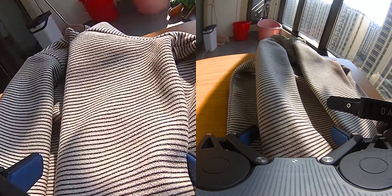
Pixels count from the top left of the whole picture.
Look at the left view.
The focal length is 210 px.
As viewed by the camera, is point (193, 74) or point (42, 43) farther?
point (42, 43)

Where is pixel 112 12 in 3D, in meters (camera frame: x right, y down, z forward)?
(0.137, -0.839, 2.013)

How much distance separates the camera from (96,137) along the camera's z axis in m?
0.168

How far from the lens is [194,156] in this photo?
0.116 meters

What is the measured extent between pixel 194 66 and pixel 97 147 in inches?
4.83

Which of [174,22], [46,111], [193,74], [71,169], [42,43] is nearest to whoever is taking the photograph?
[71,169]

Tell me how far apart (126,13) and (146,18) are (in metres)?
0.327

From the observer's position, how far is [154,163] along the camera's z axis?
13.0 cm

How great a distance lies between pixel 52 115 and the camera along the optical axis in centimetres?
23.6

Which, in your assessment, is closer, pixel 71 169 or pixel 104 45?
pixel 71 169

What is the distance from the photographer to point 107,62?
0.230 m

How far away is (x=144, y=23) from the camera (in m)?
1.710

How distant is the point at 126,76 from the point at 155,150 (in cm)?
9.0

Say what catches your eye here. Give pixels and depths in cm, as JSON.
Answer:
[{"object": "sweater", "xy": [125, 110], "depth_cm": 17.6}]

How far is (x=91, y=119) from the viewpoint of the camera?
185 millimetres

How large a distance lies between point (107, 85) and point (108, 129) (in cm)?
5.4

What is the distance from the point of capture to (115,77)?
0.212 meters

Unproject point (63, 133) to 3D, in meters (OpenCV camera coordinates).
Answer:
(-0.031, 0.030, 0.186)
